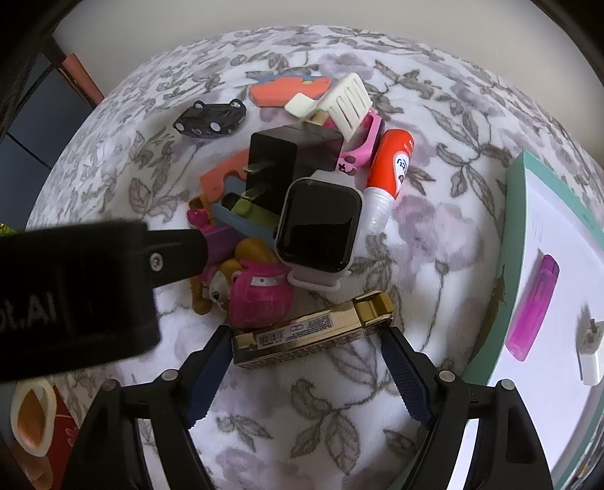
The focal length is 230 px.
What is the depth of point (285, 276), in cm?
10.5
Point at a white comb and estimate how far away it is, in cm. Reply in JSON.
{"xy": [347, 103], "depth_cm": 11.6}
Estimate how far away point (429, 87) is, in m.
0.163
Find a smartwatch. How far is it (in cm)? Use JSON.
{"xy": [317, 233], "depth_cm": 9.3}
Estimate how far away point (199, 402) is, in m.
0.068
